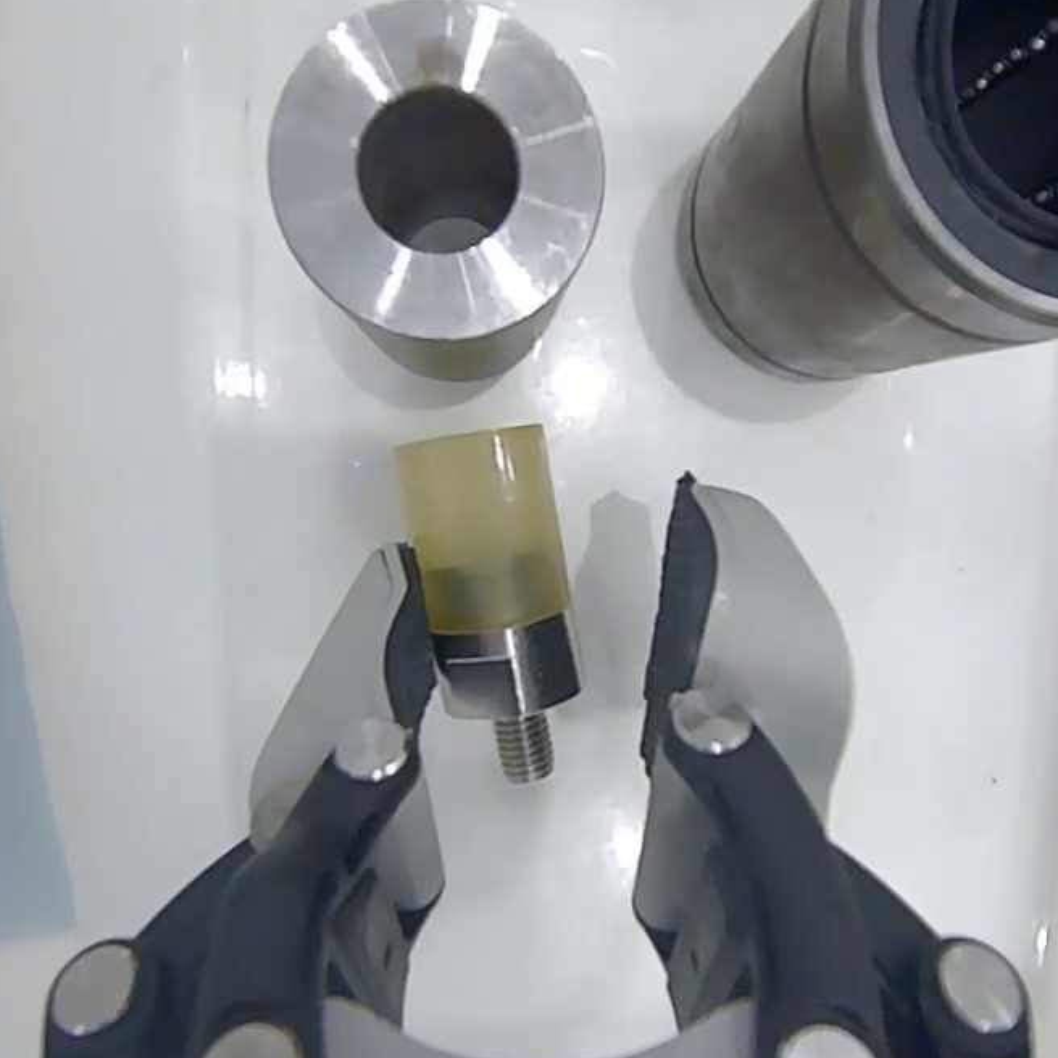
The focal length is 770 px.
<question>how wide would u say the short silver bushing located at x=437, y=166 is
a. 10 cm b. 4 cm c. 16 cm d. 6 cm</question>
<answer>b. 4 cm</answer>
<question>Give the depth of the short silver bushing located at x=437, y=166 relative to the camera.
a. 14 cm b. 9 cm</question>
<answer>b. 9 cm</answer>
